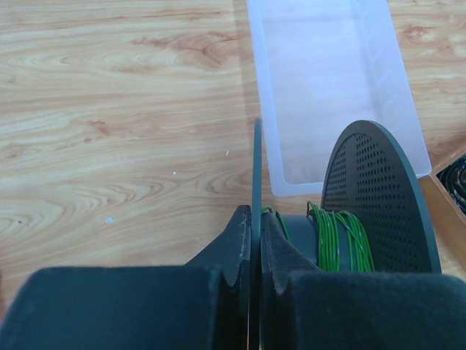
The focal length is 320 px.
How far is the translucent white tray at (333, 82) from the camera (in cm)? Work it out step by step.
True span ≈ 17.8 cm
Opposite edges: (260, 100), (407, 78)
Apparent span = sqrt((407 - 260)^2 + (100 - 78)^2) = 149 px
Depth = focal length * true span / apparent span = 320 * 17.8 / 149 = 38.2 cm
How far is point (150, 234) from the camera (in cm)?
33.4
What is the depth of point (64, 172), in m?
0.336
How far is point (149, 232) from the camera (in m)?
0.334
